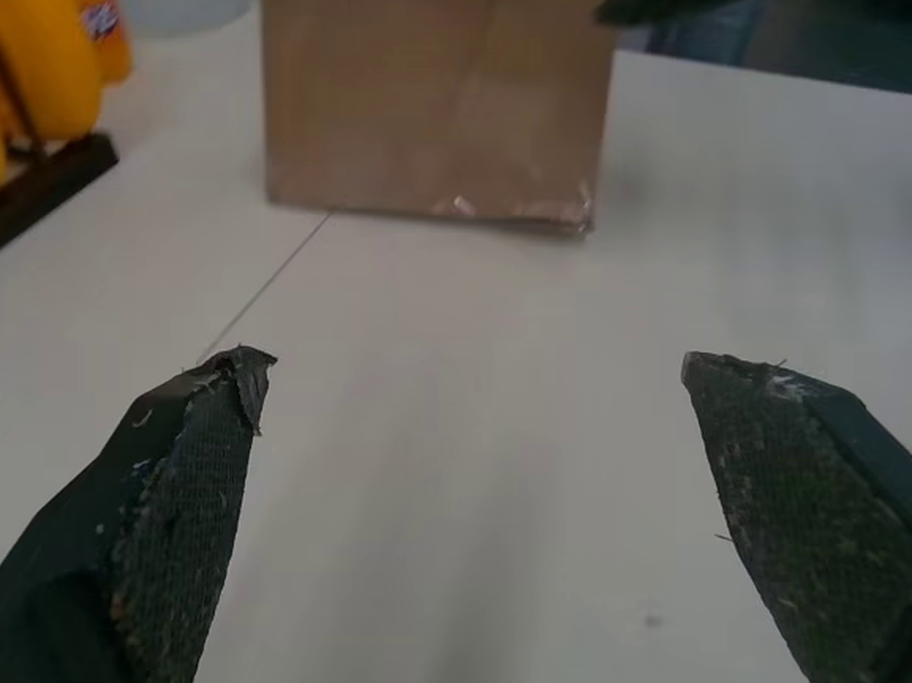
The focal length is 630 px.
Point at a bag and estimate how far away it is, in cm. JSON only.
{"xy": [429, 94], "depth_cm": 35.6}
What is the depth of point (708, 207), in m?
0.390
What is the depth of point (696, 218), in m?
0.382
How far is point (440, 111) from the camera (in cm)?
35.9
